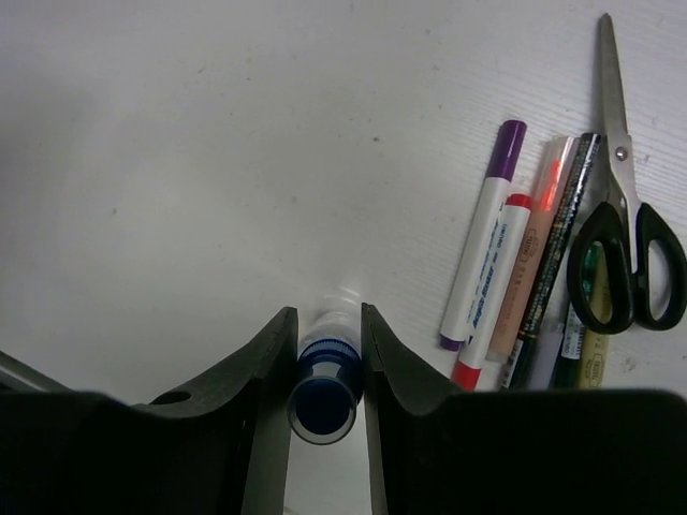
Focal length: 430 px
<question>Depth estimate for the surface at (419, 144), please. Use a full sentence.</question>
<answer>Along the camera's viewing axis, the surface at (419, 144) is 228 millimetres out.</answer>
<question>Could you estimate how far the spot at (324, 392) is from the camera? Use a full sentence.</question>
<answer>The camera's distance to the spot at (324, 392) comes out to 106 millimetres.</answer>
<question>please estimate depth for the pens at (505, 258)
Use a full sentence.</question>
<answer>The pens at (505, 258) appear at a camera distance of 214 millimetres.</answer>
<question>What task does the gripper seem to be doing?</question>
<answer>It seems to be picking up or placing a blue-ended, pen-like object, perhaps to sort it with the others.</answer>
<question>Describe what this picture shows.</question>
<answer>A black gripper holds a blue-ended cylindrical object over a white surface, with a group of markers and pens and a pair of black-handled scissors lying on the right.</answer>
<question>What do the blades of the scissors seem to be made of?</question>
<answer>The blades seem to be made of metal.</answer>
